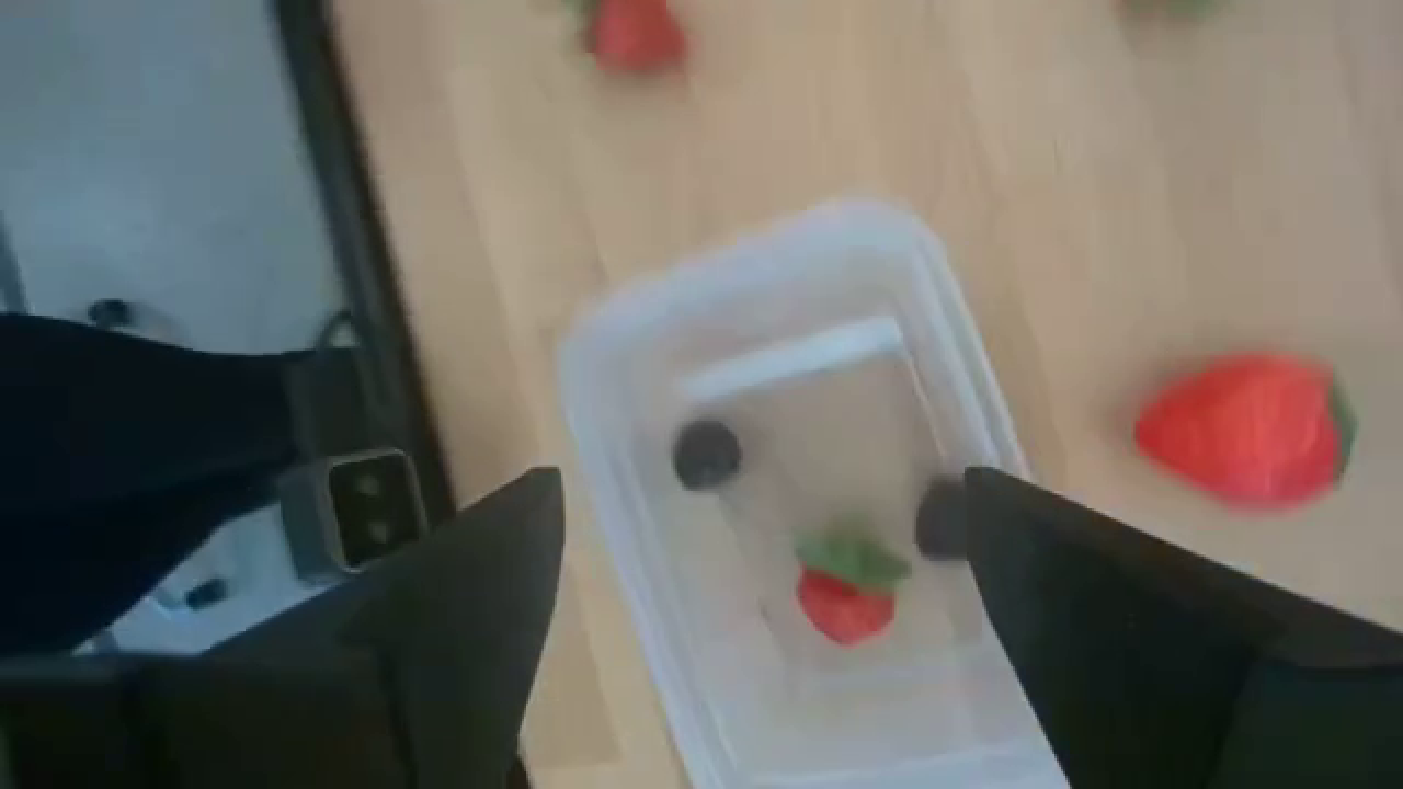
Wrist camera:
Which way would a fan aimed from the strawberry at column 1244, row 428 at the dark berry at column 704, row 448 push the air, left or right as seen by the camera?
left

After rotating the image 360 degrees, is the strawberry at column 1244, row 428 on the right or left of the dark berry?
right

